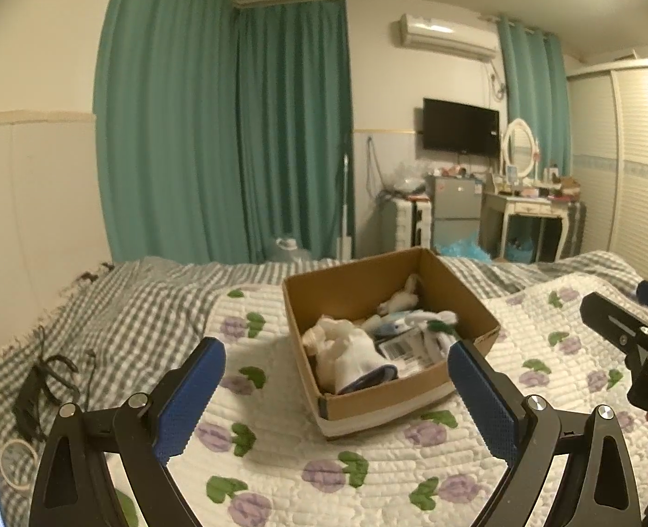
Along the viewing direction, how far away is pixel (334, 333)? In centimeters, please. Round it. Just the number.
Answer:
34
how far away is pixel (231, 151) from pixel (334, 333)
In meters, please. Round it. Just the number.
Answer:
1.98
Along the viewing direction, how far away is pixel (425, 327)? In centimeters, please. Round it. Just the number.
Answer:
31
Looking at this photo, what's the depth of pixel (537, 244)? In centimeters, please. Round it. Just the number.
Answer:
214
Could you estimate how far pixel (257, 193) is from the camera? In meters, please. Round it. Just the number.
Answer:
2.24
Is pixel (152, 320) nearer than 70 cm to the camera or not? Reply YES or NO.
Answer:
YES
